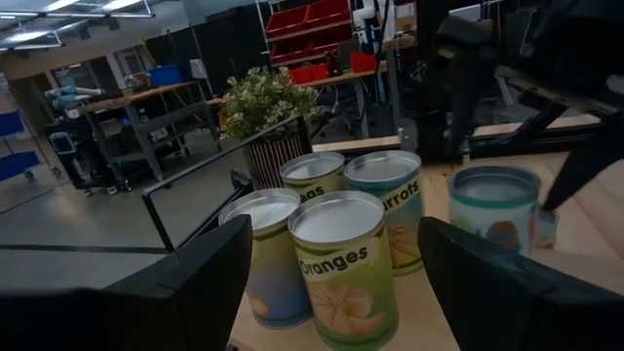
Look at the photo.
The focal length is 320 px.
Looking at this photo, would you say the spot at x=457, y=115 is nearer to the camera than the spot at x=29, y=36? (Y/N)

Y

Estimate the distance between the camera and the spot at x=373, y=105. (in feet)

11.8 feet

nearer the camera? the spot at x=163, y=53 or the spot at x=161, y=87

the spot at x=161, y=87

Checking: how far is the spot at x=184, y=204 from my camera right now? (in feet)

9.1 feet

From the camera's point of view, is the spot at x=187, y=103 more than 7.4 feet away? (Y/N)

Y

